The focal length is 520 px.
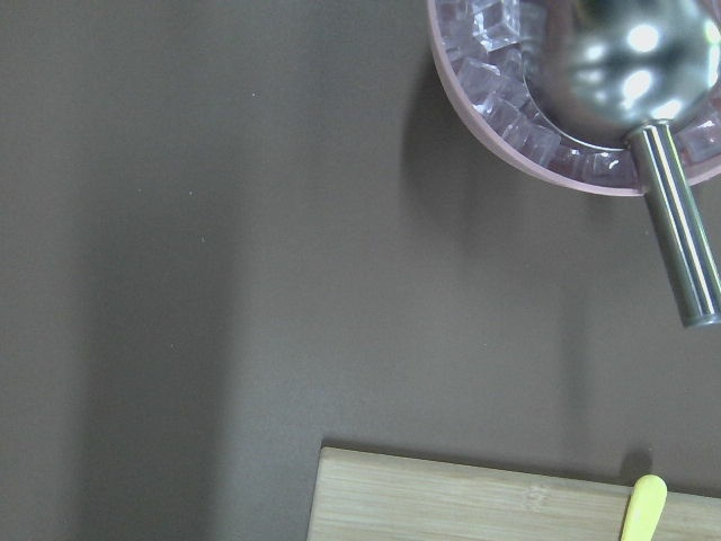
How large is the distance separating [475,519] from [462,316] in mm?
136

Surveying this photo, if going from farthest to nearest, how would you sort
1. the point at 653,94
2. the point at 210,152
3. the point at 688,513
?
the point at 688,513
the point at 210,152
the point at 653,94

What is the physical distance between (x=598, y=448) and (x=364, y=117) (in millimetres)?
274

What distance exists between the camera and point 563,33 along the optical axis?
26.4cm

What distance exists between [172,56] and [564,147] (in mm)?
243

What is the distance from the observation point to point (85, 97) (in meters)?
0.33

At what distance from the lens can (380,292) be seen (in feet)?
1.13

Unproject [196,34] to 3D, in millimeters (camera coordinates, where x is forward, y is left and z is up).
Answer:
(330, 105, 148)

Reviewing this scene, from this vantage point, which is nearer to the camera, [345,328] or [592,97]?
[592,97]

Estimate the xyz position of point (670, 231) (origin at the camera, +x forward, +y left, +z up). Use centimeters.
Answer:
(23.3, -13.8, 1.7)

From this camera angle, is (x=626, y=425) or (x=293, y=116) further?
(x=626, y=425)

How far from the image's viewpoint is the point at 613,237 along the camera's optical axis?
350 mm

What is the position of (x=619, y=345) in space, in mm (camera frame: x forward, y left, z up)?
(354, -175, -52)

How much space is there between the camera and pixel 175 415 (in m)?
0.34

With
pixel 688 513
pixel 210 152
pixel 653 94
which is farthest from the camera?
pixel 688 513

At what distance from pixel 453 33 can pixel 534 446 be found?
0.27 metres

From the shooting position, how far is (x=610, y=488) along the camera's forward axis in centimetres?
35.3

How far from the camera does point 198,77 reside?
331 mm

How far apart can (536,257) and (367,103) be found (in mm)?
151

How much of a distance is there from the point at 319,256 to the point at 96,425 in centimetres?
18.2

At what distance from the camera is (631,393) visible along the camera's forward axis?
0.36 m

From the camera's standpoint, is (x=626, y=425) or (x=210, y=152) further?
(x=626, y=425)

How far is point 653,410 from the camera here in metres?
0.36
